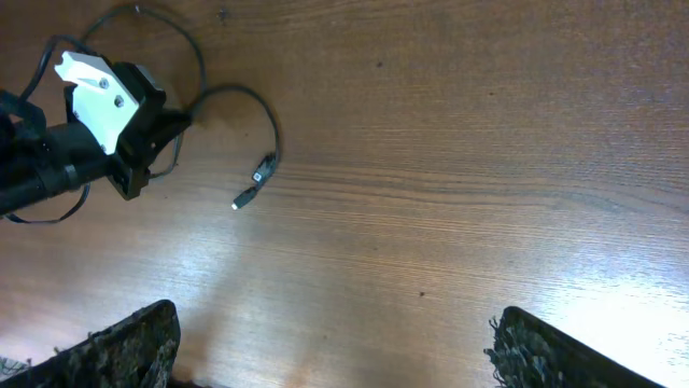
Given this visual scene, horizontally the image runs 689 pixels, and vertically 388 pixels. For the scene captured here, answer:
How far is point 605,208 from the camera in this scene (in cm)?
28.7

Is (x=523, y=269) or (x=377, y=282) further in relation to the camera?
(x=377, y=282)

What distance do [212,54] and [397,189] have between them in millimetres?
246

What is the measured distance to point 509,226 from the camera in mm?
317

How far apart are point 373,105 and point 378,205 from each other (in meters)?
0.099

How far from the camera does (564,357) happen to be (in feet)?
0.223

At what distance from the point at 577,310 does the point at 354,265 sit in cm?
21.4

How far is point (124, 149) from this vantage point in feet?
1.031

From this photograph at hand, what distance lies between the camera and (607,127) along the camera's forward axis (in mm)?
273

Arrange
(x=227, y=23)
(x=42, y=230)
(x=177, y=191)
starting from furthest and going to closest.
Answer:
(x=42, y=230) > (x=177, y=191) > (x=227, y=23)

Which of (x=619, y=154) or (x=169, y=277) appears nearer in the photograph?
(x=619, y=154)

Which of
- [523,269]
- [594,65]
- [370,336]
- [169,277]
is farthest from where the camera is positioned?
[169,277]

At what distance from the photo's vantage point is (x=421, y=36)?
30.2 centimetres

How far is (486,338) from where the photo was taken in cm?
35.4

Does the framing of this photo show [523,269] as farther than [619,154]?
Yes

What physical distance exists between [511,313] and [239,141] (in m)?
0.355

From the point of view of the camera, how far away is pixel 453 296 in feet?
1.160

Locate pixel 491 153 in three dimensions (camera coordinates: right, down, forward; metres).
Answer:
(0.132, -0.035, 0.307)

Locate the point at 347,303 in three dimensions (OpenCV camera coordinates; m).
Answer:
(0.007, 0.126, 0.400)

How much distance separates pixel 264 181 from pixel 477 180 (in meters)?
0.223

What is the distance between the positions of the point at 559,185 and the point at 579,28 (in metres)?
0.123

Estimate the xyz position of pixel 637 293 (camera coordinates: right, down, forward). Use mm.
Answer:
(253, 86, 296)

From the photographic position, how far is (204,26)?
372 mm
